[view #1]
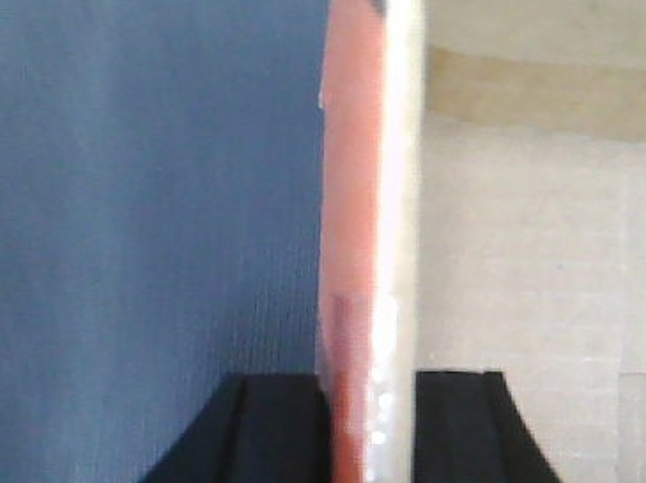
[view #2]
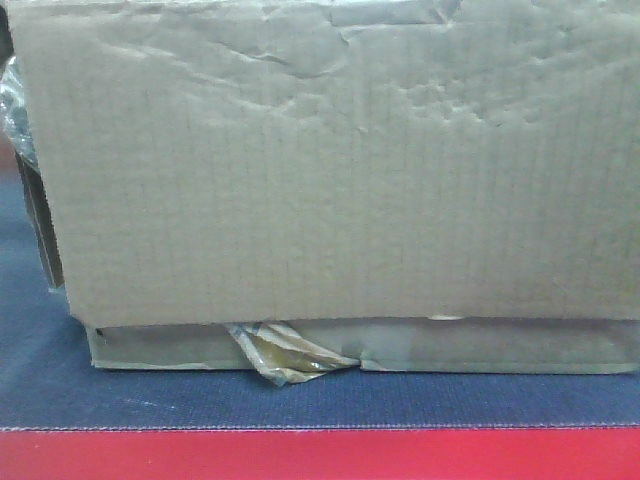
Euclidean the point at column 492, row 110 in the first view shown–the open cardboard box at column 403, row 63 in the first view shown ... 0.140 m
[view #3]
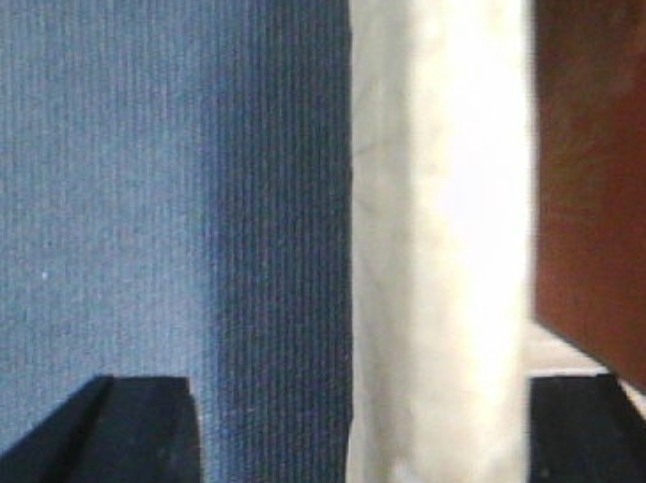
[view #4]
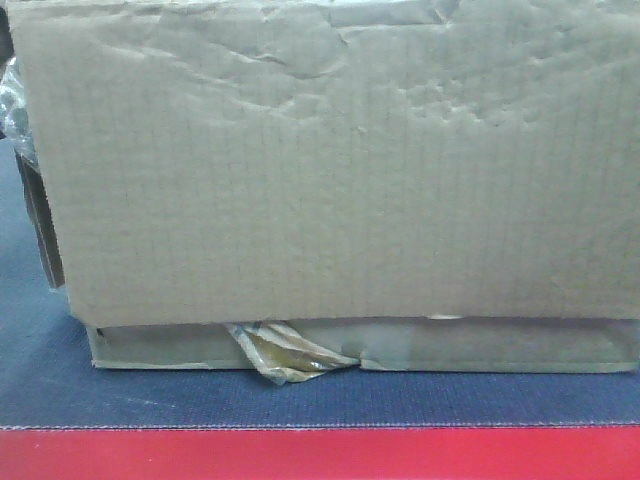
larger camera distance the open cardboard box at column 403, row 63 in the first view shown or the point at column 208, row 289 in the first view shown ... the point at column 208, row 289 in the first view shown
